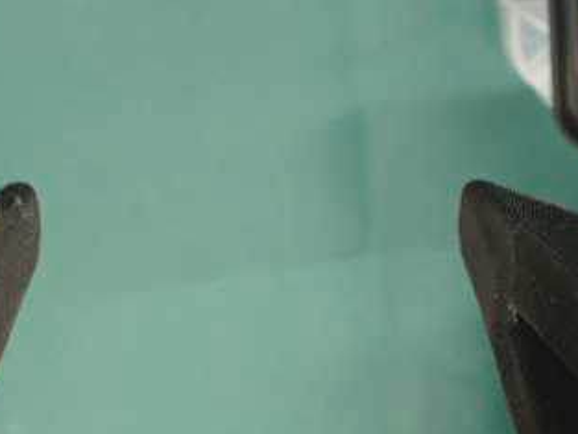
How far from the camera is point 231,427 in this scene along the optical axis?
442 millimetres

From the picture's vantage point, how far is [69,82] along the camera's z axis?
15.08 inches

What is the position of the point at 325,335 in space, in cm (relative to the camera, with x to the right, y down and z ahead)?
(1.3, 4.3, 43.2)

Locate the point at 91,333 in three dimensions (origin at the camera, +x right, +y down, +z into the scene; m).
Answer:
(-0.071, 0.042, 0.420)

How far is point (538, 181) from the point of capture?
41.9 cm

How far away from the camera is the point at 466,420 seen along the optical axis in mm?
453

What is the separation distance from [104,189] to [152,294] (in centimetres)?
4.3

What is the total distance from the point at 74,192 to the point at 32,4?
6.6cm

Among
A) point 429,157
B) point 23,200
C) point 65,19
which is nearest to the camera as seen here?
point 23,200

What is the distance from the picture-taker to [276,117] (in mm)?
397

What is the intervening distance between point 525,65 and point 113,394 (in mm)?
187

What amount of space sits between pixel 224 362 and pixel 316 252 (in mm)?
54

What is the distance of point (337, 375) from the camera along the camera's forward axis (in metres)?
0.439

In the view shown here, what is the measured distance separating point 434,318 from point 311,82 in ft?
0.337

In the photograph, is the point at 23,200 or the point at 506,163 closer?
the point at 23,200

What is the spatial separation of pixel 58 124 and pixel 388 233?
0.122m

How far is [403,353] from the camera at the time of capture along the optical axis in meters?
0.439

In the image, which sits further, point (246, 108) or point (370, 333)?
point (370, 333)

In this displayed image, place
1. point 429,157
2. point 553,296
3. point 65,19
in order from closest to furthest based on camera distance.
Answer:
point 553,296 < point 65,19 < point 429,157

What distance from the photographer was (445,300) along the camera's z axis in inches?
17.01

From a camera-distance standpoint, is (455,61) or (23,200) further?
(455,61)

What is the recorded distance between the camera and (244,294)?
421 millimetres

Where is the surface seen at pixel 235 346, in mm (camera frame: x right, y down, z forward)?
(-19, 47, 429)
